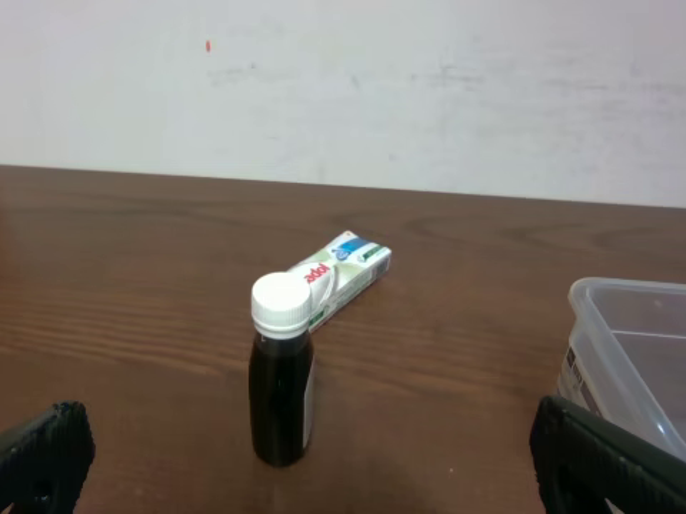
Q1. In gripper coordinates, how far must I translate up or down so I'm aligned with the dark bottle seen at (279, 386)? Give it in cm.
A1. Down by 9.3 cm

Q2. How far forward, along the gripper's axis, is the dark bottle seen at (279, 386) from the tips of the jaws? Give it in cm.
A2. 11.6 cm

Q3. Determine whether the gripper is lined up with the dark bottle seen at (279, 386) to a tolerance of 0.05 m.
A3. No

